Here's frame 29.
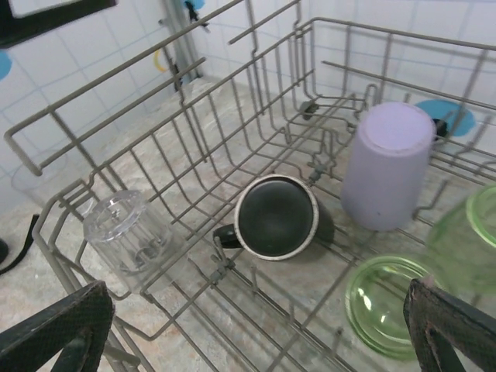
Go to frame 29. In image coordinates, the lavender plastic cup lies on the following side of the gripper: right.
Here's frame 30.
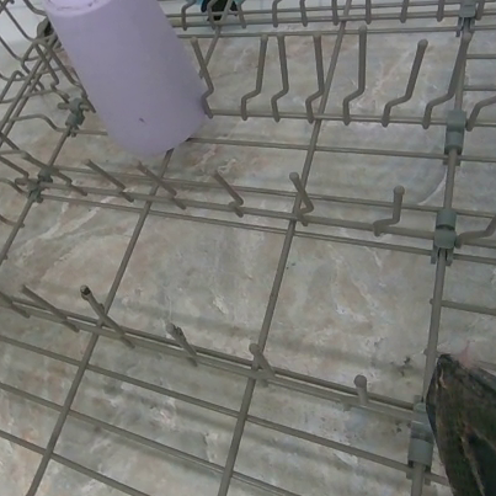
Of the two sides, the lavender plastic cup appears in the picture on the left.
